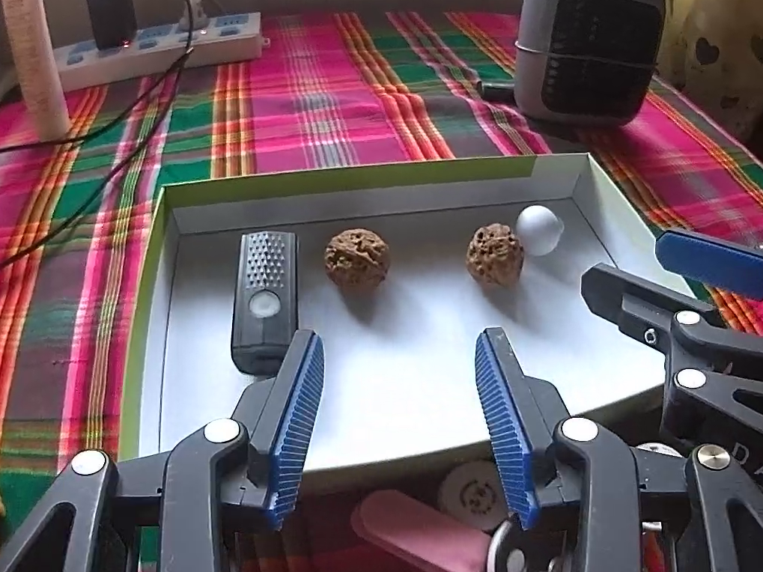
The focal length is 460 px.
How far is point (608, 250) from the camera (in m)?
0.24
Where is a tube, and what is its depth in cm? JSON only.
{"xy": [33, 52], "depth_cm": 24.7}
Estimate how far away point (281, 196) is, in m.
0.23
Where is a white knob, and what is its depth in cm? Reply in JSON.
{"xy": [540, 228], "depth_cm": 22.8}
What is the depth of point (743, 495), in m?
0.05
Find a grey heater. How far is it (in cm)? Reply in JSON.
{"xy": [586, 44], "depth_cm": 29.7}
